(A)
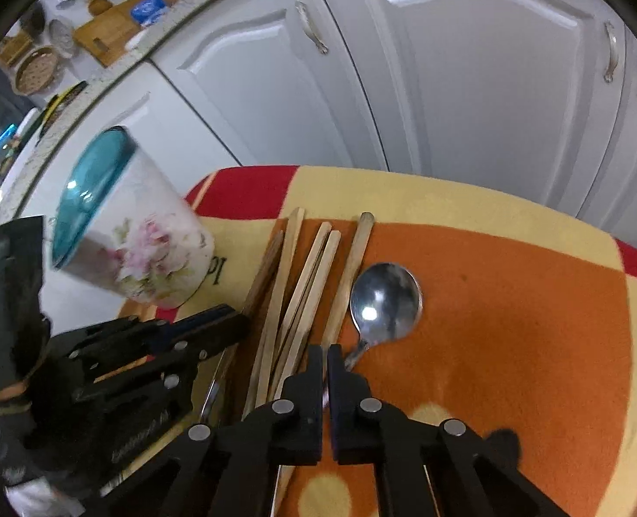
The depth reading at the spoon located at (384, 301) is 12.4 cm.
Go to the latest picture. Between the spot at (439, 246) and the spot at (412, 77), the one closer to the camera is the spot at (439, 246).
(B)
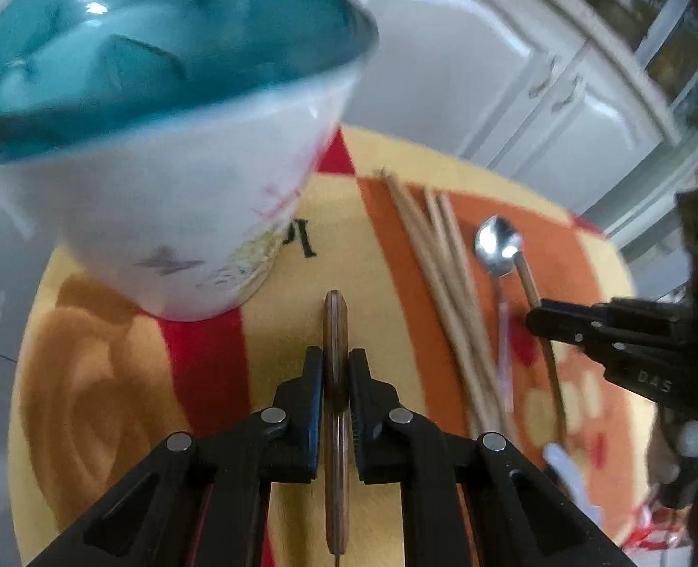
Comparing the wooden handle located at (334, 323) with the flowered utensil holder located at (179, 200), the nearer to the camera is the flowered utensil holder.
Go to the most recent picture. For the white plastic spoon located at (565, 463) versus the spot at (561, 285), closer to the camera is the white plastic spoon located at (565, 463).
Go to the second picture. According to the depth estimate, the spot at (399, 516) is 11.3 cm from the camera.
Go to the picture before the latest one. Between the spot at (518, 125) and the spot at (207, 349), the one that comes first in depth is the spot at (207, 349).
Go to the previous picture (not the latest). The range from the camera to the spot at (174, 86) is 50.9 cm.
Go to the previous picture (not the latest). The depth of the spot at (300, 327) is 14.9 cm.
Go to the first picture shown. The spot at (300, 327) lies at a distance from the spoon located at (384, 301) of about 5.2 cm.
